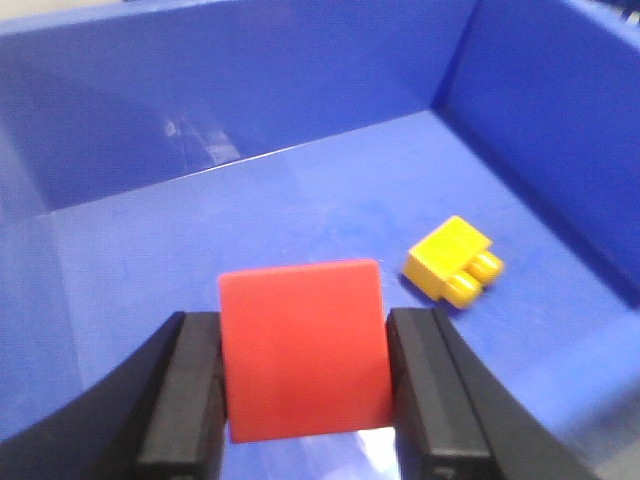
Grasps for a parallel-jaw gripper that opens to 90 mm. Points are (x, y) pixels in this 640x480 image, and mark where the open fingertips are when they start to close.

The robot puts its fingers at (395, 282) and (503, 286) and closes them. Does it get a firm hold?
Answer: Yes

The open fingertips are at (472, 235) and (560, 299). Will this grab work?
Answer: No

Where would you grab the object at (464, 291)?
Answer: [[409, 241], [495, 312]]

